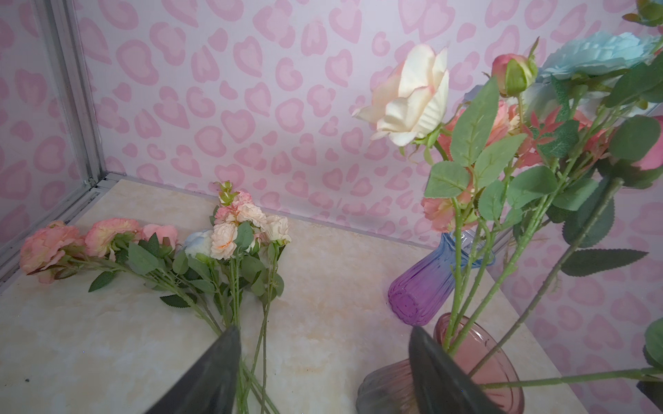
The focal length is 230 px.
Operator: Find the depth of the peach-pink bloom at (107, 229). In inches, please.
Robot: Approximately 14.8 inches.
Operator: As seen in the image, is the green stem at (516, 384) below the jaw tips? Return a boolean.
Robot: True.
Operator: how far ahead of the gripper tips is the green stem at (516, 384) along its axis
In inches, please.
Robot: Approximately 2.9 inches.
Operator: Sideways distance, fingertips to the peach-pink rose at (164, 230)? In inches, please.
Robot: 11.2 inches to the left.
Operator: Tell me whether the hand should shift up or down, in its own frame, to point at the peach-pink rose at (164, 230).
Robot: Down.
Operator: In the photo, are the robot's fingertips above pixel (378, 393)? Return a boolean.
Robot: True.
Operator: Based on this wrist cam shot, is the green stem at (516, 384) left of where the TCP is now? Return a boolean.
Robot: False
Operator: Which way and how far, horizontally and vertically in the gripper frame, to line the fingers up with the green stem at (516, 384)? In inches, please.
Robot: 7.9 inches to the right; 6.8 inches down.
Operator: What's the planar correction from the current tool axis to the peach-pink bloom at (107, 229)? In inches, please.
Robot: 13.6 inches to the left; 4.4 inches down.
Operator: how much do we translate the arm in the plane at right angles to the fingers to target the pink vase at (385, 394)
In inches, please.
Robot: 3.6 inches to the right; 11.0 inches down.
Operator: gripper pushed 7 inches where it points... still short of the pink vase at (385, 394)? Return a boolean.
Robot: False
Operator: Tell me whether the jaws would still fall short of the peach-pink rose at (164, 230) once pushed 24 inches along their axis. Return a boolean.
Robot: False
